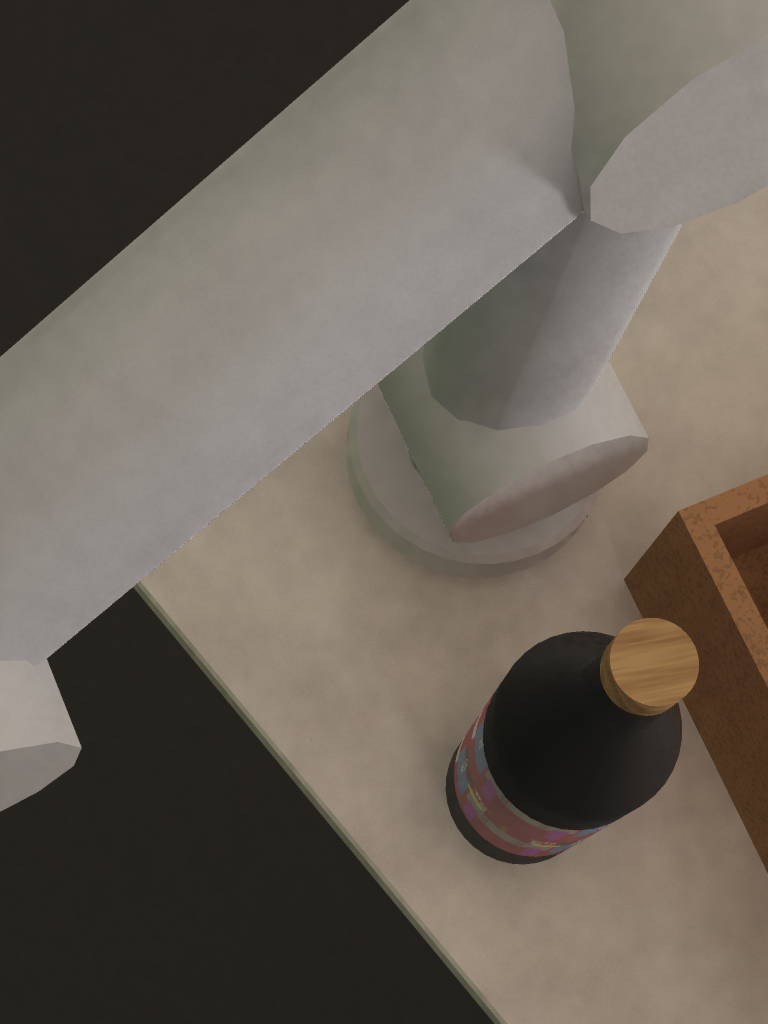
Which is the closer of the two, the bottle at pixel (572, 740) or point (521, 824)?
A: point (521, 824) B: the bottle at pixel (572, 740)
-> B
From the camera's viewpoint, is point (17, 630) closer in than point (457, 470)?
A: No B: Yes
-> B
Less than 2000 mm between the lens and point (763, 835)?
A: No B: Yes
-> B
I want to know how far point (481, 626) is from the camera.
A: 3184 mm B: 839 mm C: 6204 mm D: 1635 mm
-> B
